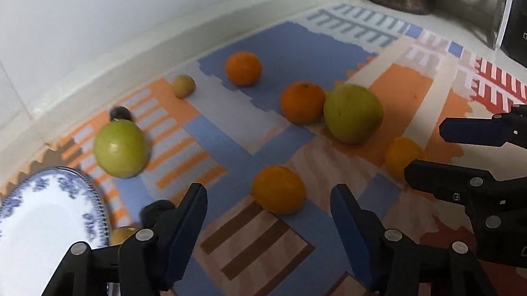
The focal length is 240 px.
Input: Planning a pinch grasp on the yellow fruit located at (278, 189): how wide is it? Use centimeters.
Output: 3.4
